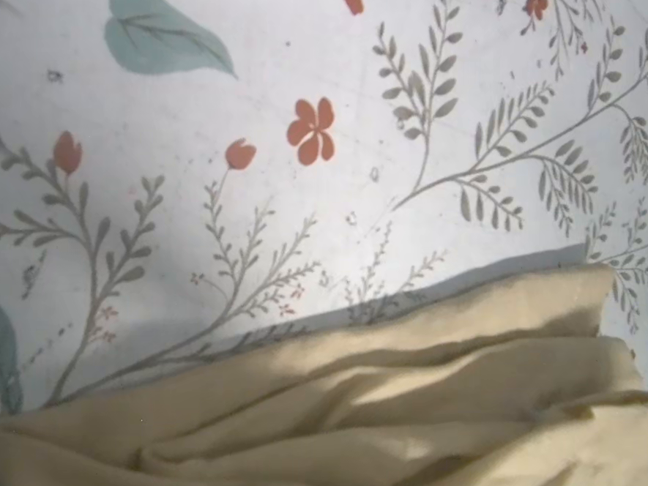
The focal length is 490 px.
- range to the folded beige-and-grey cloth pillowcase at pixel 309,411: 0.129 meters
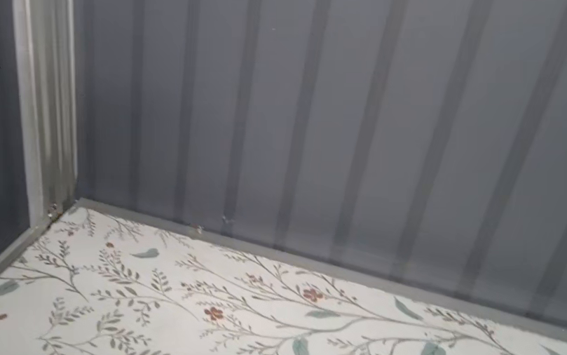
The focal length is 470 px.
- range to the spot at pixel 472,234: 0.496 meters
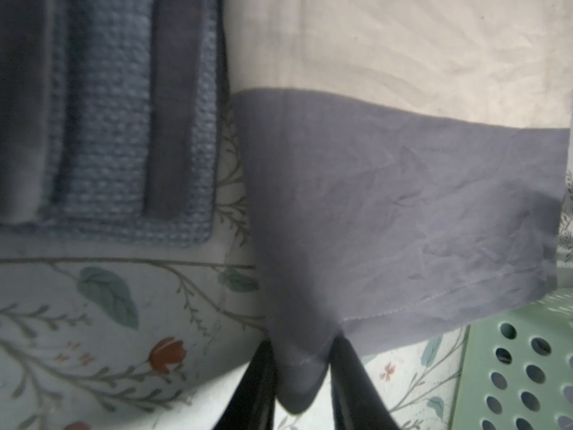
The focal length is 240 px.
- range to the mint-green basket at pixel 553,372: 0.116 meters
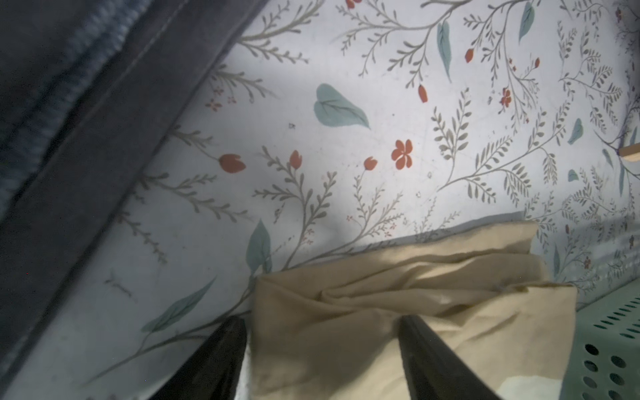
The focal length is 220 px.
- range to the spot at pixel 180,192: 0.086 meters
